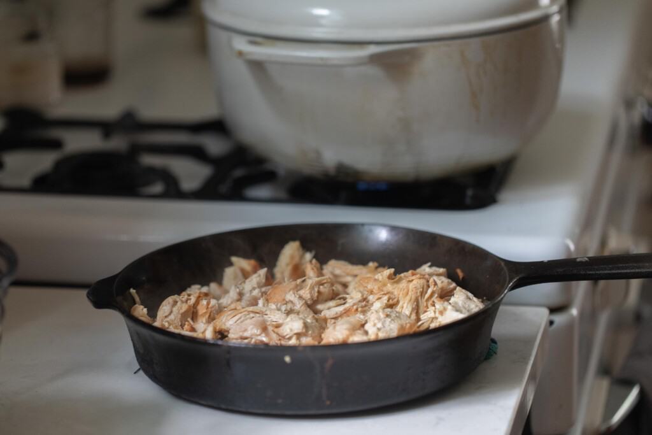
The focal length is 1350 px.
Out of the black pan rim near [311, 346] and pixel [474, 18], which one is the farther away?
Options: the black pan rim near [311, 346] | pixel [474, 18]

pixel [474, 18]

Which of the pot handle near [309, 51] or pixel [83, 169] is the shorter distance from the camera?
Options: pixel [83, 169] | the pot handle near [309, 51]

the pot handle near [309, 51]

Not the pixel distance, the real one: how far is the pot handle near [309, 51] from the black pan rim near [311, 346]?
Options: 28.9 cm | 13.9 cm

28.9 cm

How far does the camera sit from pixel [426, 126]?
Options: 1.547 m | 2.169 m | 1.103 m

1.103 m

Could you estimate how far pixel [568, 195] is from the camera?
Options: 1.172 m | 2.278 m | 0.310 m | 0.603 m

1.172 m

